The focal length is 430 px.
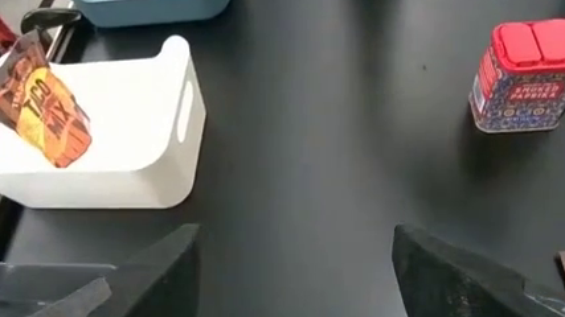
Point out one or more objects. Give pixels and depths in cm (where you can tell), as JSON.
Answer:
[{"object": "white bin", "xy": [138, 163]}, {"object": "orange packet", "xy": [37, 110], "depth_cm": 35.4}]

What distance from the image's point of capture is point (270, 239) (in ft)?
1.15

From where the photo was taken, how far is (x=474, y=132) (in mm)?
379

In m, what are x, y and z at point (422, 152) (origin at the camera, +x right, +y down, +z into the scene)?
(0.120, -0.005, 0.375)

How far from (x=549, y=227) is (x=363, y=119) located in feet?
0.56

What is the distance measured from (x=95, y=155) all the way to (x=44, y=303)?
144mm

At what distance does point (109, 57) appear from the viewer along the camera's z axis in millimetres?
492

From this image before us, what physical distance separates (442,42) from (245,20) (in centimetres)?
21.4

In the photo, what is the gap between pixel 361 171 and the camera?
14.68 inches

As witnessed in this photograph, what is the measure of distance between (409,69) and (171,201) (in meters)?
0.26

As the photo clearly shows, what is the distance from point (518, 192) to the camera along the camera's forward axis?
0.35m

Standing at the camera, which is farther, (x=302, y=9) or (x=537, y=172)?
(x=302, y=9)

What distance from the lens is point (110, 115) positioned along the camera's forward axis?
43.0 centimetres

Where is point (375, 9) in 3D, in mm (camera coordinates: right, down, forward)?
(100, -161, 473)

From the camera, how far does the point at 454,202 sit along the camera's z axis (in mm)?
348

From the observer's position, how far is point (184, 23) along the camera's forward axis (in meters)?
0.51

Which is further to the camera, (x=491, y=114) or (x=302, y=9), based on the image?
(x=302, y=9)

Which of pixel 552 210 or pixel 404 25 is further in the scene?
pixel 404 25
